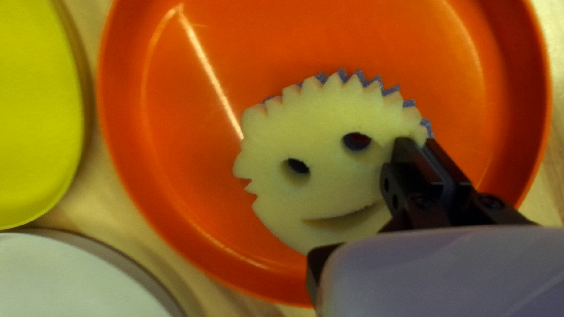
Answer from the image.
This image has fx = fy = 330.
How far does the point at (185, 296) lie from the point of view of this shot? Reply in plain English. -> From where the picture was taken, the point at (185, 296) is about 284mm away.
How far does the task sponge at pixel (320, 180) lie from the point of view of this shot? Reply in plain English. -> From where the picture was taken, the task sponge at pixel (320, 180) is about 167mm away.
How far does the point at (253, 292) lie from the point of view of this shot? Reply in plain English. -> From where the picture was taken, the point at (253, 292) is about 233mm away.
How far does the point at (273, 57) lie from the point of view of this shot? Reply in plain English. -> From where the picture was taken, the point at (273, 57) is about 195mm away.
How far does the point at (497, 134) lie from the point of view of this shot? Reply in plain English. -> From where the picture was taken, the point at (497, 134) is about 189mm away.
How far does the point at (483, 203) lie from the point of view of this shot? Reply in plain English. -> From where the picture was taken, the point at (483, 203) is about 111mm away.
